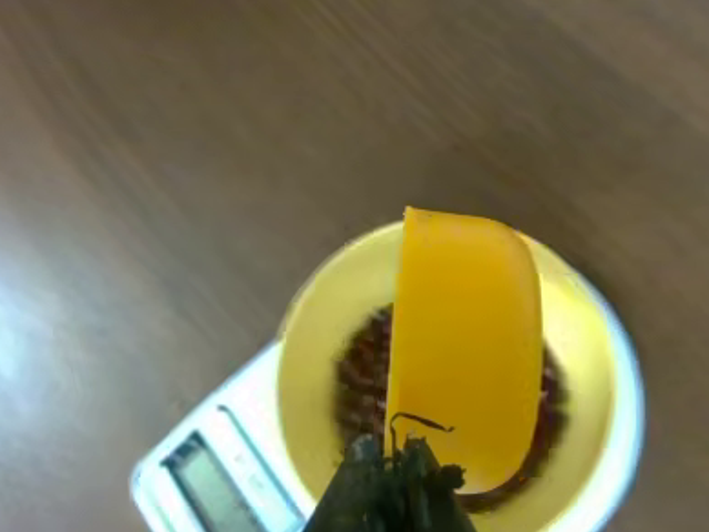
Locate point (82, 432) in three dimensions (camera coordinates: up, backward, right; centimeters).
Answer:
(-8.8, -32.5, -14.3)

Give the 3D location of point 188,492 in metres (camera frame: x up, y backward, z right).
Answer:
(-0.105, -0.282, -0.076)

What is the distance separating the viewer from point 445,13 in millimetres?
366

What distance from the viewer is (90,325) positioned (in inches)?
13.68

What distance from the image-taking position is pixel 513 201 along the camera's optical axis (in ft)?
1.02

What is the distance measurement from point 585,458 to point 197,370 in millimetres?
203

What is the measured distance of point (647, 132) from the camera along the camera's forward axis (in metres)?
0.31

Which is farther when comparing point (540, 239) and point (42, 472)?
point (42, 472)

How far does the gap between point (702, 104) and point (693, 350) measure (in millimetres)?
136

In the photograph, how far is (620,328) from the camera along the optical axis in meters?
0.27

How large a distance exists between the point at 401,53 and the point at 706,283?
0.22m

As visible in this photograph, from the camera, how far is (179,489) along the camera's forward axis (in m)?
0.28

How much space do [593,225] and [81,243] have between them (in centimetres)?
29.7

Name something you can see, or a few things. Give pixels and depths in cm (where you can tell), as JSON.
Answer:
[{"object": "bowl", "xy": [595, 378], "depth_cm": 19.6}, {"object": "darker yellow scoop", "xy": [462, 343]}]

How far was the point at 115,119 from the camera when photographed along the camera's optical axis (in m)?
0.40

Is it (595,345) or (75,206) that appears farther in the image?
(75,206)

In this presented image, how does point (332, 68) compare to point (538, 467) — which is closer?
point (538, 467)

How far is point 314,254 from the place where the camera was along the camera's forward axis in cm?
32.9
